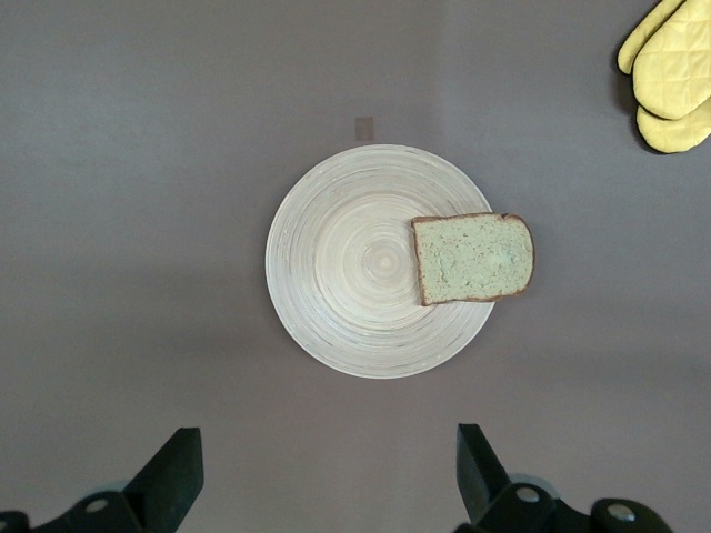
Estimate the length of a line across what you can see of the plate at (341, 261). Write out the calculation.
Real size ≈ 29.8 cm
Opposite edges: (375, 146), (383, 378)
Size in pixels = sqrt((383 - 375)^2 + (378 - 146)^2) = 232 px
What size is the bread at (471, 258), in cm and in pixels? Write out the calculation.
Real size ≈ 13.9 cm
Opposite edges: (418, 262), (533, 254)
Size in pixels = sqrt((533 - 418)^2 + (262 - 254)^2) = 115 px
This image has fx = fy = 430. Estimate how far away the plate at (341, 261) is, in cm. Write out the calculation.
Depth = focal length * real size / size in pixels = 430 * 29.8 / 232 = 55.2 cm
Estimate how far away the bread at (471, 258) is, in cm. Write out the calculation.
Depth = focal length * real size / size in pixels = 430 * 13.9 / 115 = 52.0 cm
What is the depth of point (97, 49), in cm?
54.6
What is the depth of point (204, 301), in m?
0.594
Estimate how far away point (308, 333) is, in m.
0.565
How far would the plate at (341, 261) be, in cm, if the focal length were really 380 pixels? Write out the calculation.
Depth = focal length * real size / size in pixels = 380 * 29.8 / 232 = 48.8 cm
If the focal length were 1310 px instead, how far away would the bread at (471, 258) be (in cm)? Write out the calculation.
Depth = focal length * real size / size in pixels = 1310 * 13.9 / 115 = 158.3 cm
